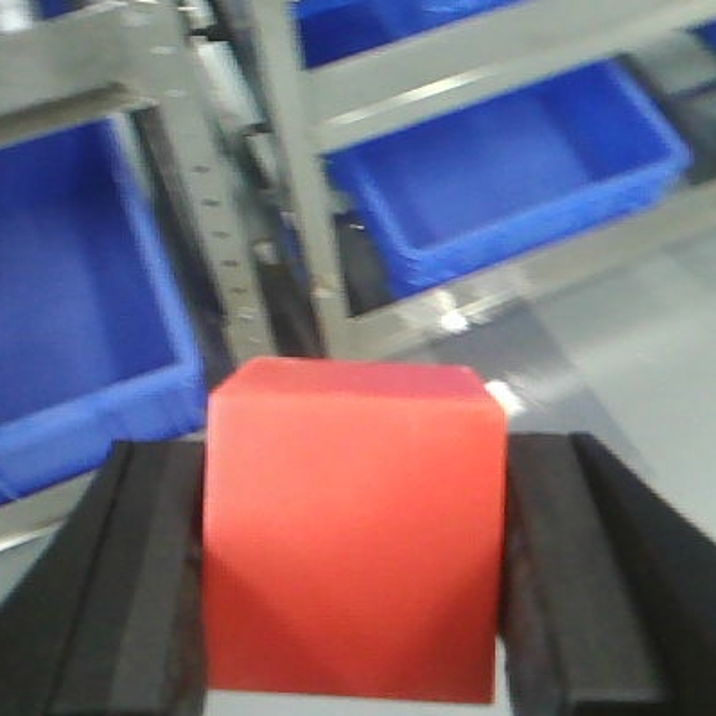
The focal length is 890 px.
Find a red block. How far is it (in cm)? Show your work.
Pixel: (356, 524)
Edges: (205, 523), (500, 536)
Size in pixels = sqrt((500 - 205)^2 + (536 - 523)^2) = 295 px
Real size ≈ 3.4 cm
Distance from the camera = focal length * real size / size in pixels = 890 * 3.4 / 295 = 10.3 cm
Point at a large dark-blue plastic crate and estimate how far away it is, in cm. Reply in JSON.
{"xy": [13, 327], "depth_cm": 108.6}
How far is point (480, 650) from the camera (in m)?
0.106
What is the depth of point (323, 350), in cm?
133.6
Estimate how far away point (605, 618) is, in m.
0.082
